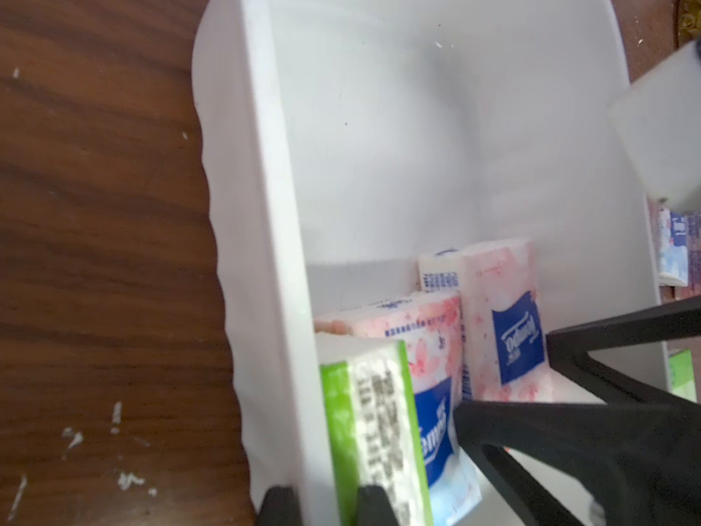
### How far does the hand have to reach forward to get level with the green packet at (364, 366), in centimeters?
Something like 1.7 cm.

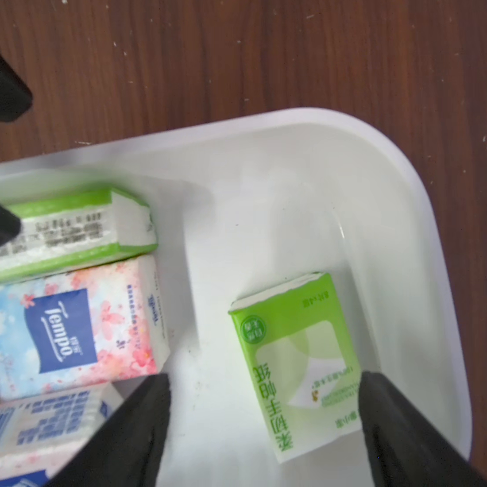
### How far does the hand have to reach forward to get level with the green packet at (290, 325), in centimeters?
Something like 4.9 cm.

